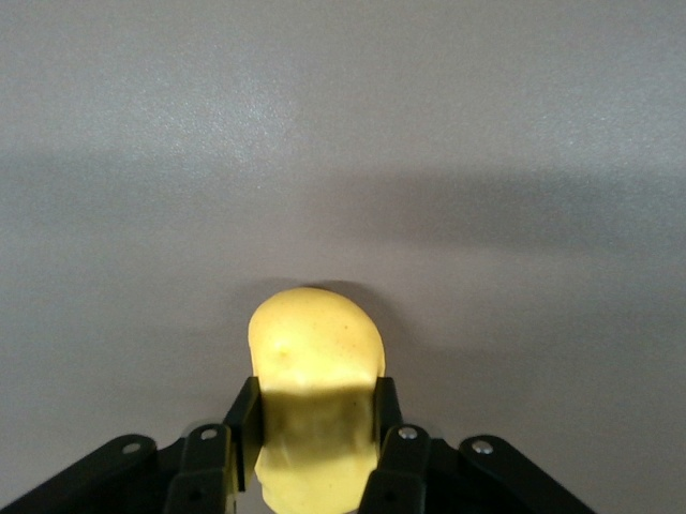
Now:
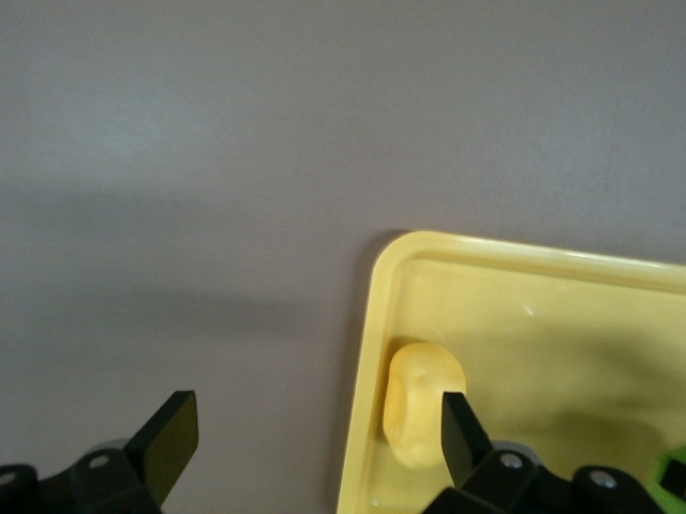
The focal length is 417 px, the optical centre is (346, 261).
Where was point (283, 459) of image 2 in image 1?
out of view
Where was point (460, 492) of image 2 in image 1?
on the gripper
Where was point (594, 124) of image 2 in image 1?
out of view
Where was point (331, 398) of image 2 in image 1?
out of view
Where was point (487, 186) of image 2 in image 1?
out of view
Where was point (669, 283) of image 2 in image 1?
out of view
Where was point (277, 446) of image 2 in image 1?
out of view
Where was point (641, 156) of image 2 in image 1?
out of view
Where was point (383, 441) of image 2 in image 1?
out of view
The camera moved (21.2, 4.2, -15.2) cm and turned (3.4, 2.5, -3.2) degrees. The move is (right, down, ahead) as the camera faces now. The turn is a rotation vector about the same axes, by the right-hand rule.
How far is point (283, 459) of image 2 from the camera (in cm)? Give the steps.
In image 1: out of view, so can't triangulate
Estimated depth ≈ 34.6 cm
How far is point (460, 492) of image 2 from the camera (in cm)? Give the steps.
In image 1: it moves with the camera, so can't triangulate
Estimated depth ≈ 8.7 cm
